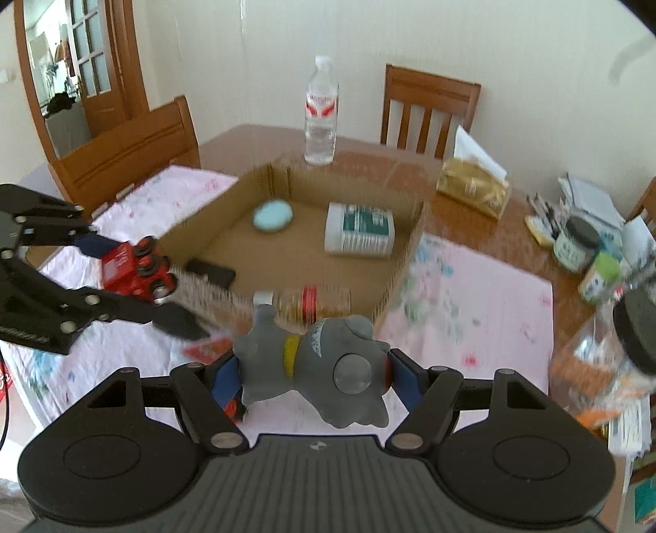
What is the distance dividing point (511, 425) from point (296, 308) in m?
0.228

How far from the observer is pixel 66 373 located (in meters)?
0.269

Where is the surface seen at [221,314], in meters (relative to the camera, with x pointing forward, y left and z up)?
(0.286, 0.093, -0.031)

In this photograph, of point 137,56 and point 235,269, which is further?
point 137,56

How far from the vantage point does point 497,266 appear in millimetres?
389

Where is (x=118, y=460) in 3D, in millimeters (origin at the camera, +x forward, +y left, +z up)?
(43, 39, -35)

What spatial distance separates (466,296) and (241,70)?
1.552 meters

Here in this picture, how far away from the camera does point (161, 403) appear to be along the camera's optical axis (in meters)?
0.081

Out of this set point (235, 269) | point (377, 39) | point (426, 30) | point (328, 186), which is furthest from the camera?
point (377, 39)

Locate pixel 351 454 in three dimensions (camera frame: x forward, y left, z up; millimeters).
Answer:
(53, -7, -34)

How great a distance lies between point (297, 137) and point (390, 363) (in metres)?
0.695

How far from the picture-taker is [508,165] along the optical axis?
1.054m

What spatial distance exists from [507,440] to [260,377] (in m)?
0.092

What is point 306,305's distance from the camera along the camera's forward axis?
10.78 inches

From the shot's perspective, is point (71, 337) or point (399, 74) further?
point (399, 74)

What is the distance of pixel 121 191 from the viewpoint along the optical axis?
0.593 m

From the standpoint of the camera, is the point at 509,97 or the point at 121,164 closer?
the point at 121,164

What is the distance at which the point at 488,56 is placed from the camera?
2.578 feet

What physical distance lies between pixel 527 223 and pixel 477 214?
0.109 meters

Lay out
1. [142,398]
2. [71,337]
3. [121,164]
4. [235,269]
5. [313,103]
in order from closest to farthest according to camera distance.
[142,398]
[71,337]
[235,269]
[313,103]
[121,164]

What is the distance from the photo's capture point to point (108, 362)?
28.7cm

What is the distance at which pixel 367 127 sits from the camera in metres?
1.254

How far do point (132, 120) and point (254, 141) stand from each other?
31.5 centimetres
